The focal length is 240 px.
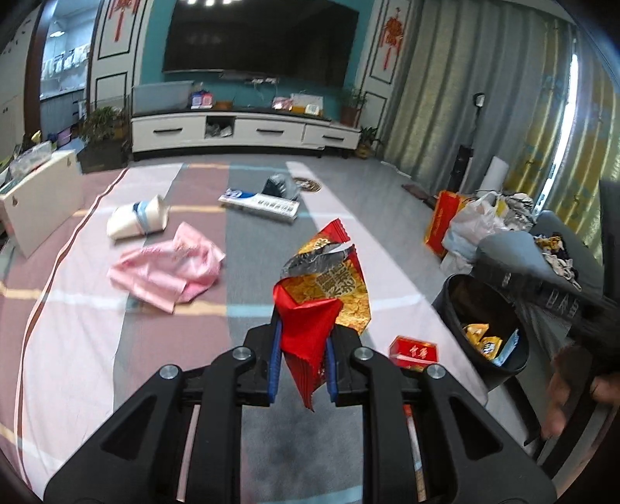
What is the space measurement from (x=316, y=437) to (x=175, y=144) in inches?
77.10

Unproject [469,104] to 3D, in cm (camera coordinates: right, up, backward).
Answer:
(152.3, 132.5, -145.8)

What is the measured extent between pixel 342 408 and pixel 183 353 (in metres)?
0.156

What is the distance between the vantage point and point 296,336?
9.4 centimetres

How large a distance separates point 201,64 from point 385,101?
6.489 feet

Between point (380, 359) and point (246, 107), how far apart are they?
2137 mm

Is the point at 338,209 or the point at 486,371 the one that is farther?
the point at 338,209

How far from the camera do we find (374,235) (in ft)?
4.037

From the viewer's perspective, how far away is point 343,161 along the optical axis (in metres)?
2.210

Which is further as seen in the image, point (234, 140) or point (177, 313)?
point (234, 140)

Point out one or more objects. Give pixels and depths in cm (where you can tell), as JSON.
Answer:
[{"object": "small red box", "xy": [414, 351], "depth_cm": 21.4}, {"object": "pink plastic bag", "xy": [167, 271], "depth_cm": 22.2}, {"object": "dark bag", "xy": [279, 184], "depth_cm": 41.0}, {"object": "white paper cup", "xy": [138, 221], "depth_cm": 27.2}, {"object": "flat white box", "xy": [259, 205], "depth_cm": 38.2}, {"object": "black trash bin", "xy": [508, 365]}]

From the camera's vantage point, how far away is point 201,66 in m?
1.384

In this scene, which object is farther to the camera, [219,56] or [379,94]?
[379,94]

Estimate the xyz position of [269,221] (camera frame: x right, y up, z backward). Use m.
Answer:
(-0.053, 0.047, -0.389)

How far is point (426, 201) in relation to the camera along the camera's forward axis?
1843mm

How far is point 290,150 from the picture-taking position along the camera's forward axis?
200.0 cm

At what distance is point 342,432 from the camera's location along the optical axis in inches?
6.33

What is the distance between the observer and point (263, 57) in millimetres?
1529
